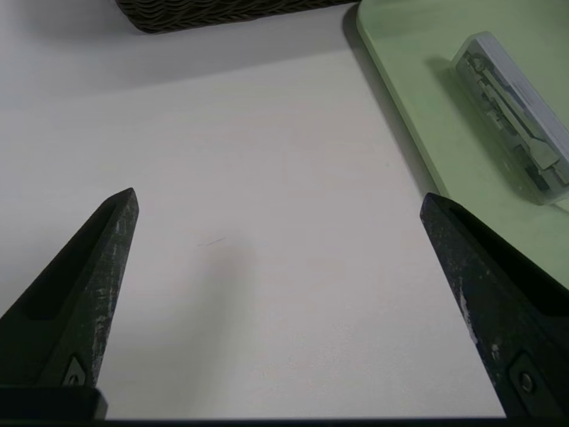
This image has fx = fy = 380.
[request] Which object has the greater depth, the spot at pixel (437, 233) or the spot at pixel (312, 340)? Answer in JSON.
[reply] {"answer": "spot at pixel (312, 340)"}
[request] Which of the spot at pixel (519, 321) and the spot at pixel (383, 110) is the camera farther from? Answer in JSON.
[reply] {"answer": "spot at pixel (383, 110)"}
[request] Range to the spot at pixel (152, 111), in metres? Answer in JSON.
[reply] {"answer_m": 0.264}
